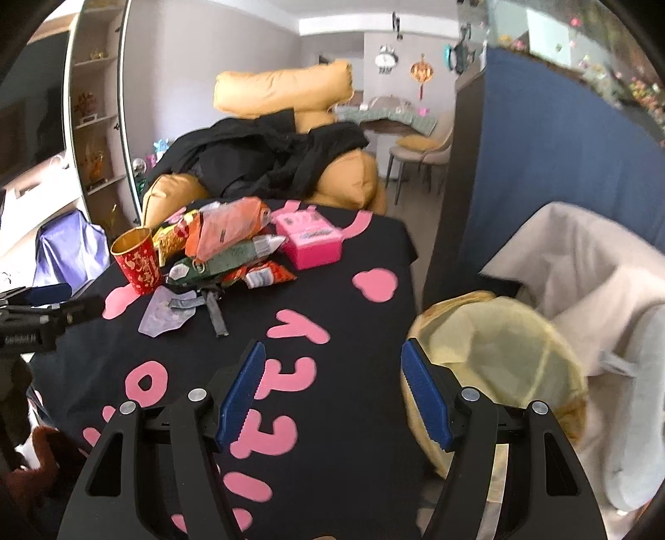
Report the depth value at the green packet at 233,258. around 31.3 cm
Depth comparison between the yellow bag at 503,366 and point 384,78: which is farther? point 384,78
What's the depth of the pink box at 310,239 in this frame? around 36.6 cm
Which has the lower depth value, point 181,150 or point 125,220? point 181,150
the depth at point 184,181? around 65.8 cm
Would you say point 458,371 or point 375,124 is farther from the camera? point 375,124
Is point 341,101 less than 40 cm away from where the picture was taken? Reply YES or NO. NO
